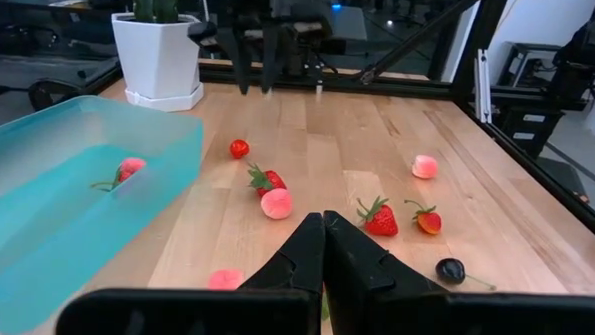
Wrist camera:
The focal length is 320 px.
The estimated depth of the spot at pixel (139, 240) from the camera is 308 millimeters.
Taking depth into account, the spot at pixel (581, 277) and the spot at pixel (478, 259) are 98 millimeters apart.
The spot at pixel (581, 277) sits 318 millimeters from the camera.
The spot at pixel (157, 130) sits 388 millimeters from the camera.
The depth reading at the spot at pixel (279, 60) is 411 millimeters.
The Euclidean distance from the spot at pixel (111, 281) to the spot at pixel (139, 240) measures 48 millimeters.
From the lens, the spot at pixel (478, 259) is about 326 millimeters away.
